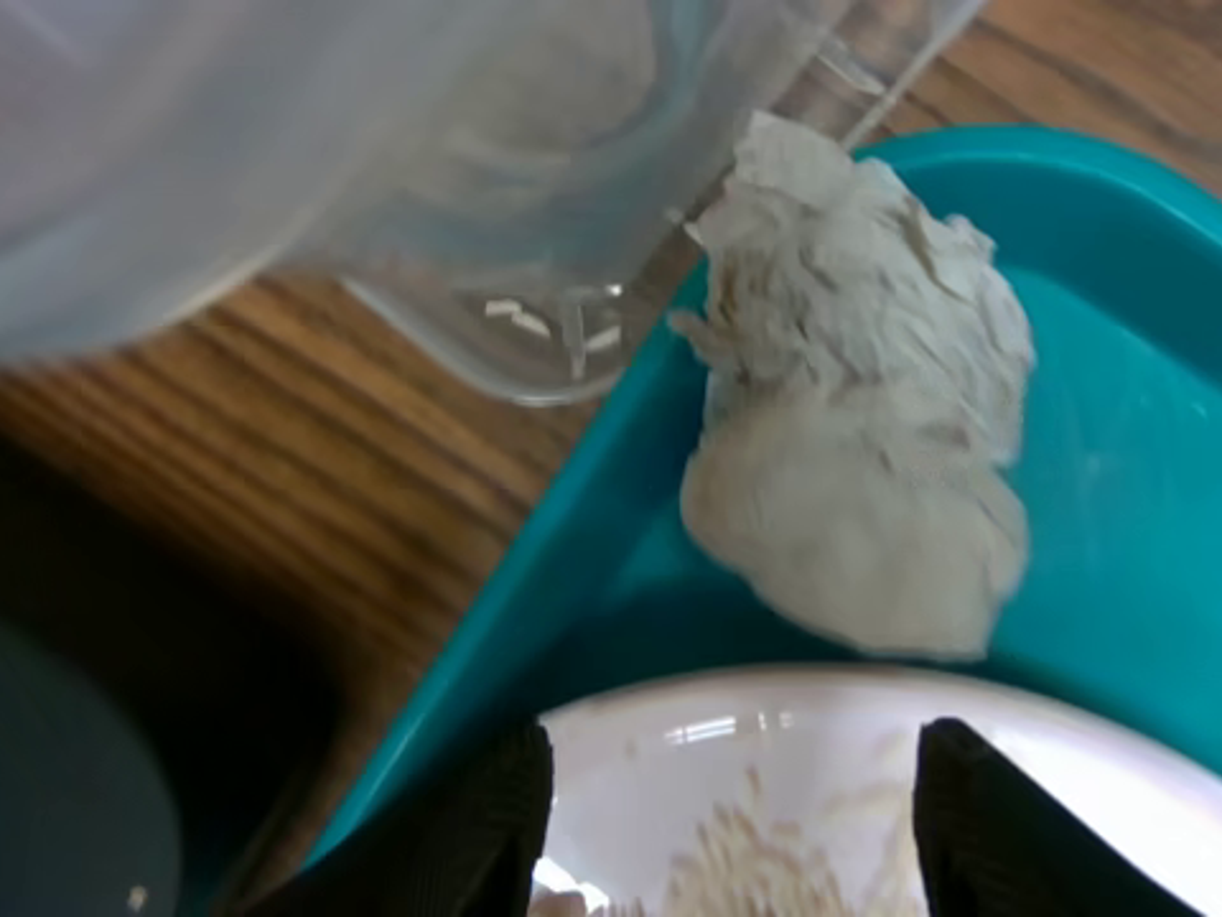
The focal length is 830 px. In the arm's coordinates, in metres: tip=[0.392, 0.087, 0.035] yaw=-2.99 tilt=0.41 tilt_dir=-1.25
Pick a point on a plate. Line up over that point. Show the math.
Plate: at (737, 773)
Spot straight below the gripper: (736, 709)
Gap right in the image: about -0.001 m
Gap up in the image: about -0.016 m
Image right, in the arm's axes = (cos(yaw), sin(yaw)) = (cos(-2.99), sin(-2.99)) = (-0.989, -0.151)
Image up, in the arm's axes = (-sin(yaw), cos(yaw)) = (0.151, -0.989)
Move = gap right * image right + gap up * image up = -0.001 * (-0.989, -0.151) + (-0.016) * (0.151, -0.989) = (-0.001, 0.016) m
New position = tip + move = (0.392, 0.087) + (-0.001, 0.016) = (0.391, 0.103) m
Length of the move = sqrt((-0.001)^2 + 0.016^2) = 0.016 m
Lined up before moving (within 0.02 m)? 0.016 < 0.02, so yes
